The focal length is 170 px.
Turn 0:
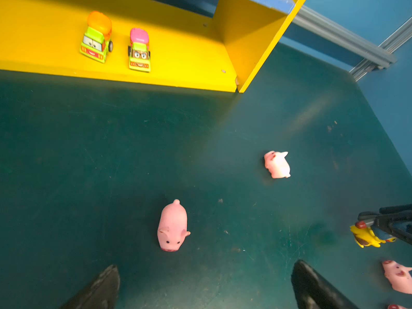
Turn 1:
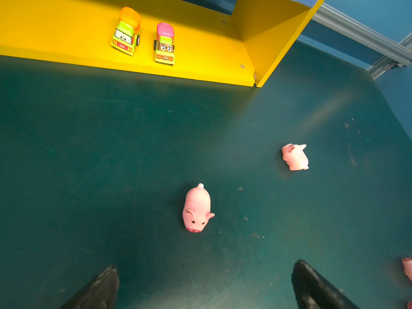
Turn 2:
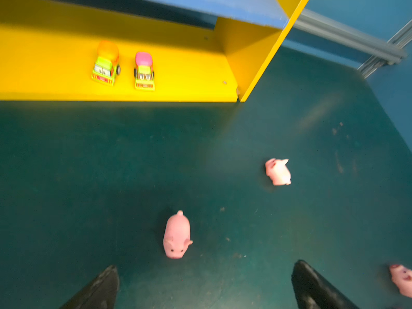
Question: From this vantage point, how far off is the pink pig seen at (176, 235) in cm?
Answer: 18.9

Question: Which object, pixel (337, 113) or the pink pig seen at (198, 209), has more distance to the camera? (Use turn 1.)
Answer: pixel (337, 113)

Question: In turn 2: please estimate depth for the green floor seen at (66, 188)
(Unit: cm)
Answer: 19.8

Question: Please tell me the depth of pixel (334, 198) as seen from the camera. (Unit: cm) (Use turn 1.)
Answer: 30.1

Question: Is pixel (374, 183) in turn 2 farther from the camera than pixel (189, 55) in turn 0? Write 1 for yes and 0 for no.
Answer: 1

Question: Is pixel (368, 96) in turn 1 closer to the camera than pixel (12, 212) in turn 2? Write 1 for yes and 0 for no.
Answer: 0

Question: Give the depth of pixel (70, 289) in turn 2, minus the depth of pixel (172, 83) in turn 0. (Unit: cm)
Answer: -13.1

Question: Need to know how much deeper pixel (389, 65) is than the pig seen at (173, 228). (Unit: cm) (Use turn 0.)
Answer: 42.4

